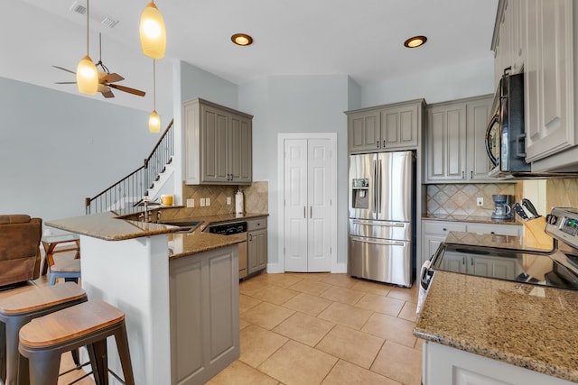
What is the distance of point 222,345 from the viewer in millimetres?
1915

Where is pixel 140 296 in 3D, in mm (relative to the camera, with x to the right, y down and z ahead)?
(-827, 578, 1484)

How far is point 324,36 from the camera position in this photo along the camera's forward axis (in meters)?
3.12

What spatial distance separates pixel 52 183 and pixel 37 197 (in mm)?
399

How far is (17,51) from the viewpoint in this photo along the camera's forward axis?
12.5 feet

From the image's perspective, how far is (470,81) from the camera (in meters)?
3.76

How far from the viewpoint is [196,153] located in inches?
141

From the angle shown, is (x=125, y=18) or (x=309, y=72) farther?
(x=309, y=72)

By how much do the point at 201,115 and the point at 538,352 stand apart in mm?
3704

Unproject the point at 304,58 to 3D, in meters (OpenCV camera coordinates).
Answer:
(0.21, -1.83, 3.63)

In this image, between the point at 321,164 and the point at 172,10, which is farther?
the point at 321,164

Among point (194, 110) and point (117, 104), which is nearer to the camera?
point (194, 110)

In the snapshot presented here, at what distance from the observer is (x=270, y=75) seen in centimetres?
416

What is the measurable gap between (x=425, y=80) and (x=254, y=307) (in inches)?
159

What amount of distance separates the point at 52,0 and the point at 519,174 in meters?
3.92

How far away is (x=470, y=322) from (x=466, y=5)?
120 inches

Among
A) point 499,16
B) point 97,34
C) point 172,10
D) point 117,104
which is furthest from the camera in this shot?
point 117,104

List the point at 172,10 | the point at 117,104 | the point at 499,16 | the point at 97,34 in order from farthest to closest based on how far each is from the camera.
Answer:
the point at 117,104 > the point at 97,34 > the point at 172,10 > the point at 499,16

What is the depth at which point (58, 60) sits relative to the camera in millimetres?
4102

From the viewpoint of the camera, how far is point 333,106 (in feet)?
13.5

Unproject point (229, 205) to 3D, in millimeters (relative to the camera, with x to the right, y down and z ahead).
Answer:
(-977, 209, 4406)

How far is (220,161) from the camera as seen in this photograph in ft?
12.6

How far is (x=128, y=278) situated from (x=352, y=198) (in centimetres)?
292
